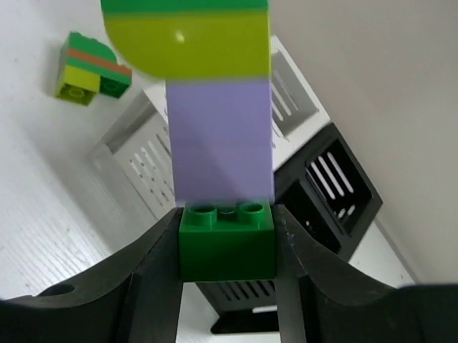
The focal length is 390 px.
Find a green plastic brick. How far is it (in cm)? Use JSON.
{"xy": [225, 240], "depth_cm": 12.5}
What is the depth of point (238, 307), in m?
0.352
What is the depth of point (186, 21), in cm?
10.9
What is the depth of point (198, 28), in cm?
11.0
